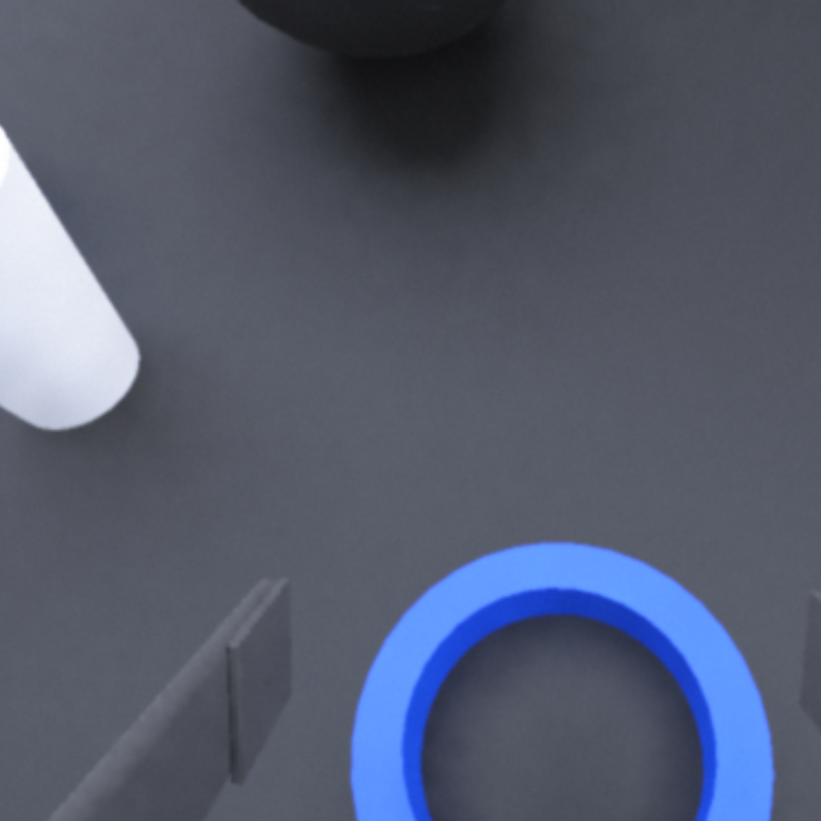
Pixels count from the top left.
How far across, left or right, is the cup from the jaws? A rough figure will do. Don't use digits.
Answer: Left: fifteen centimetres.
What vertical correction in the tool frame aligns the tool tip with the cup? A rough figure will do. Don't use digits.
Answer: Up: six centimetres.
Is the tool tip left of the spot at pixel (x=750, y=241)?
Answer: Yep.
